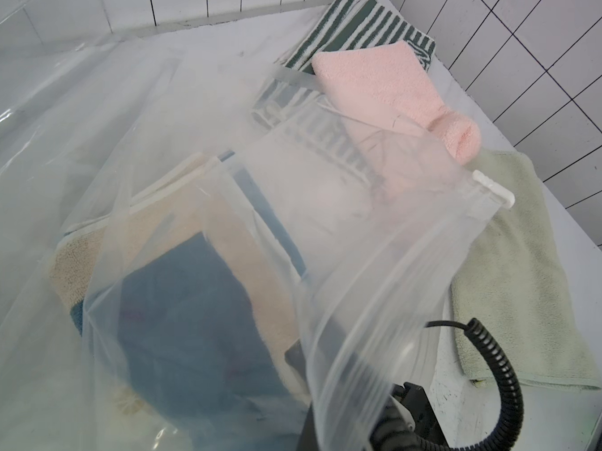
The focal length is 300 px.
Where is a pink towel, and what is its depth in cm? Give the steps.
Pixel: (382, 71)
Endpoints: (333, 51), (477, 126)
Apparent size = sqrt((477 - 333)**2 + (126 - 51)**2) = 162 px
Physical size ~ 22.2 cm
Distance = focal length * physical size / apparent size = 300 * 22.2 / 162 = 41.1 cm
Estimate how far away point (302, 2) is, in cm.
50.1
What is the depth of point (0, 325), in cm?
23.4
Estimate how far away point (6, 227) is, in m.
0.258
